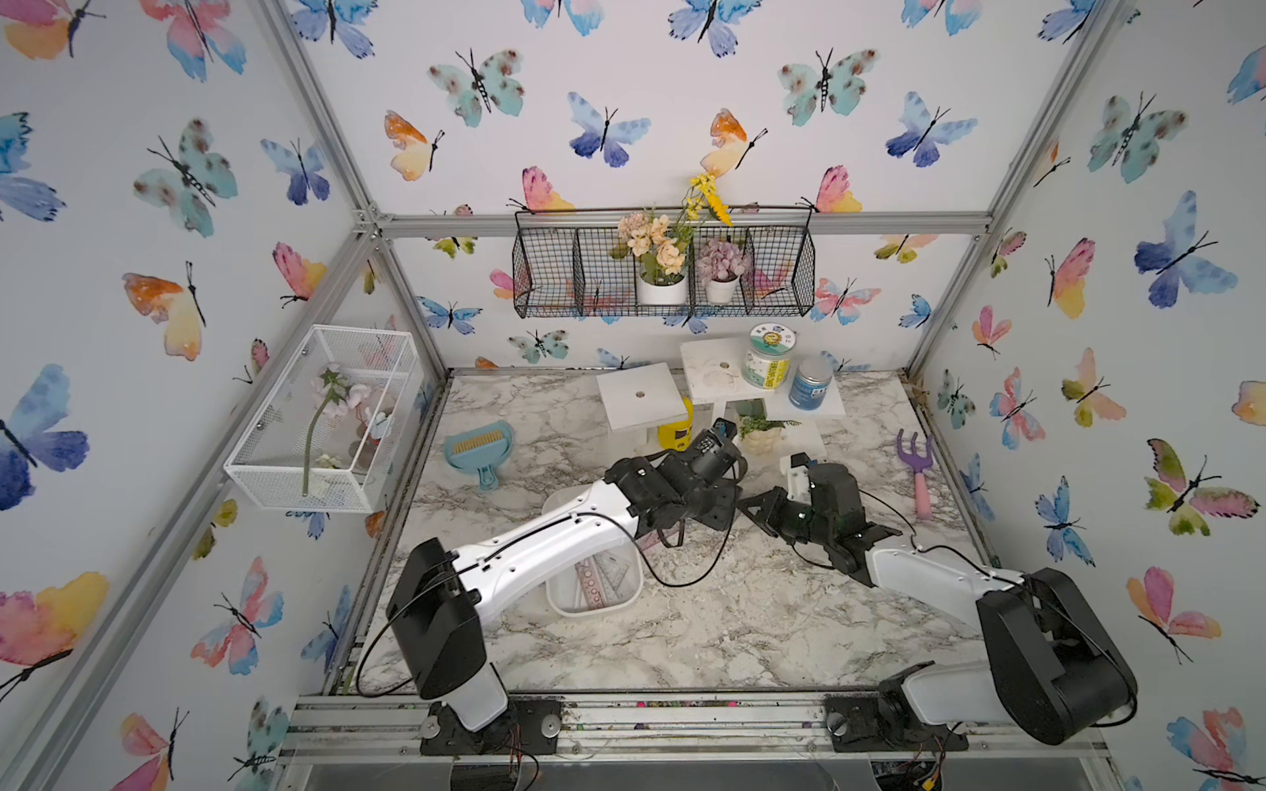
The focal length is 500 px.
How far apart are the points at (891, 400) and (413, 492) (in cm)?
109.3
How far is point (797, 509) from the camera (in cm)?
78.0
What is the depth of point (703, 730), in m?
0.763
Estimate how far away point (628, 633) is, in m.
0.846
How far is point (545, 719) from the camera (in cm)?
75.9
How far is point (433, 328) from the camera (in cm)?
117.3
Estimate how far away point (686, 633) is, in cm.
84.7
